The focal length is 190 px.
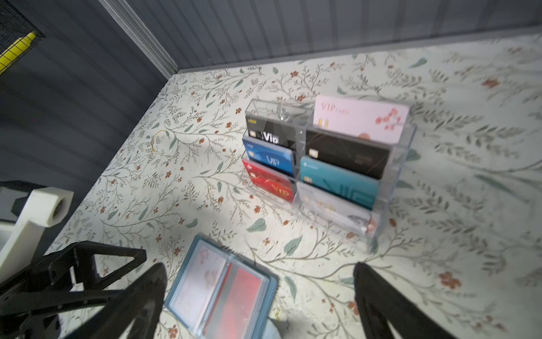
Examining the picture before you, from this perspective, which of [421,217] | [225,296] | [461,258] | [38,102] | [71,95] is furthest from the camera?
[71,95]

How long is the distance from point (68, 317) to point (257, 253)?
401 millimetres

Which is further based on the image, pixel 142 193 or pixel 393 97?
pixel 142 193

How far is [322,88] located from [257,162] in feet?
0.646

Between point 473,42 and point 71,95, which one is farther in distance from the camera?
point 71,95

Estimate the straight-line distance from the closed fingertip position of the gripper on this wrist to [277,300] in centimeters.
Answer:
18.0

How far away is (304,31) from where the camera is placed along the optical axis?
43.1cm

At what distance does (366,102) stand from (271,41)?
15.36 inches

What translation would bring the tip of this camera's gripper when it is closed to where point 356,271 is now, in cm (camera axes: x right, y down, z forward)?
(4.9, -0.1, 0.1)

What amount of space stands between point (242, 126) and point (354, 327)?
13.74 inches

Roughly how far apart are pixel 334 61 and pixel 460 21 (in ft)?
0.645

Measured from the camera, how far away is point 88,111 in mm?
561

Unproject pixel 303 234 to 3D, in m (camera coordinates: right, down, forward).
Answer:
(0.057, 0.088, 0.260)

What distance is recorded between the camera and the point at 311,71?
0.403m

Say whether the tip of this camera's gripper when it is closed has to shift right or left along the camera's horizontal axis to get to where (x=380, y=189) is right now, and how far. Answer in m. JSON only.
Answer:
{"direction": "right", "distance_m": 0.120}

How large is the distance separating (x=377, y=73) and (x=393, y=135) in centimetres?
21.5

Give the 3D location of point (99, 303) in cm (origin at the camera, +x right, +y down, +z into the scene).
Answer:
(-14.0, 11.2, 16.5)

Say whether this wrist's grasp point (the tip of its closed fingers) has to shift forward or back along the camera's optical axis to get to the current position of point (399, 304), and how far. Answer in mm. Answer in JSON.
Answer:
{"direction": "back", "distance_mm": 26}

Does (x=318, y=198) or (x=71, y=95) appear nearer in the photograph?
(x=318, y=198)

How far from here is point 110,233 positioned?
42.7cm

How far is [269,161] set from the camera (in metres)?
0.275

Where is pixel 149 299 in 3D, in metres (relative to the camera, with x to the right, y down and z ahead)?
(-0.046, 0.051, 0.078)

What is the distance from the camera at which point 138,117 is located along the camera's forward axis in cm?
67.9

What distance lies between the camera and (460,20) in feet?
1.022

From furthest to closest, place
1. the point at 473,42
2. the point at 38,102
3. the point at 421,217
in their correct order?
the point at 38,102, the point at 473,42, the point at 421,217

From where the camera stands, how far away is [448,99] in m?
0.264

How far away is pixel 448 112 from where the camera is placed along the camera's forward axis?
25.6cm
